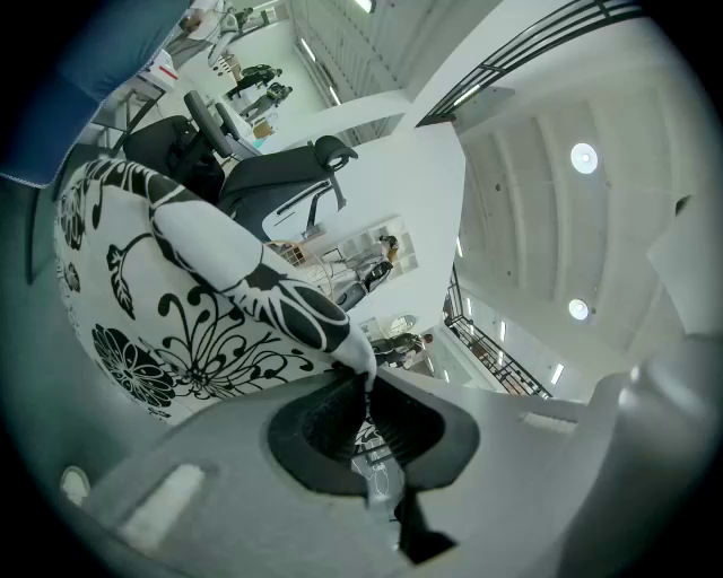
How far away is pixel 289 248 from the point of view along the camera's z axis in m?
2.038

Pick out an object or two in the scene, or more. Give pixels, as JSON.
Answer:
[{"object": "fabric", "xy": [170, 329]}]

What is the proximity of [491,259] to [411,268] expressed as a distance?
4794 mm

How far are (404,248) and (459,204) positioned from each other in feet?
4.635

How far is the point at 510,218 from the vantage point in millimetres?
4086

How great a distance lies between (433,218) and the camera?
276.0cm

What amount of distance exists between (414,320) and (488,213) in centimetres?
479.6

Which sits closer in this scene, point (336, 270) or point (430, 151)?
point (336, 270)

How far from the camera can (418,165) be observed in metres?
2.438

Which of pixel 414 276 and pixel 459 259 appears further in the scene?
pixel 459 259

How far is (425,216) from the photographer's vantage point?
2.726 m

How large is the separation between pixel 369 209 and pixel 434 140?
1.773 m

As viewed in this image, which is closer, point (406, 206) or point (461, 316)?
point (406, 206)

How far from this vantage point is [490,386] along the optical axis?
10.182 feet

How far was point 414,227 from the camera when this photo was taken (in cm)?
275.7

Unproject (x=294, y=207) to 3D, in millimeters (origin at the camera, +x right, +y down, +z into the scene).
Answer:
(-602, -693, 1349)

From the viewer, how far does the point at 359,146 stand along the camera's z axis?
223.0 cm

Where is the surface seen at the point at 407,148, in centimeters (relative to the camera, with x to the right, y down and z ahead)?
(72.5, -229.1, 232.4)
